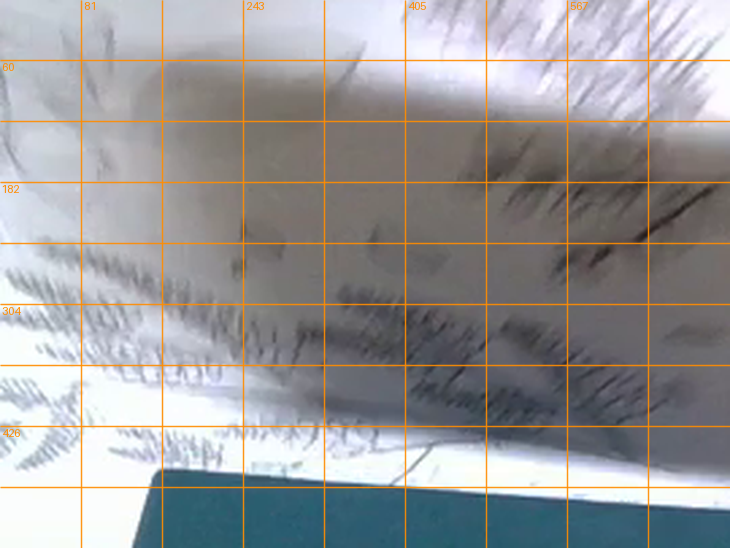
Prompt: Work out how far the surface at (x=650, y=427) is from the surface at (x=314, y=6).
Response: 5.7 centimetres

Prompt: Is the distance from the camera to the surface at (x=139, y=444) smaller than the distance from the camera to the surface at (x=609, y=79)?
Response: no

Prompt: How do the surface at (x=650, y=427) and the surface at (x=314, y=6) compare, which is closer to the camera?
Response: the surface at (x=314, y=6)

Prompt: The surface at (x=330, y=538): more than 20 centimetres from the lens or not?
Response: no

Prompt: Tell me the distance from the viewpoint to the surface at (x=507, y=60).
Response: 8.4 centimetres

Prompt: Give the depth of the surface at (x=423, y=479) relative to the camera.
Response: 12.0 centimetres

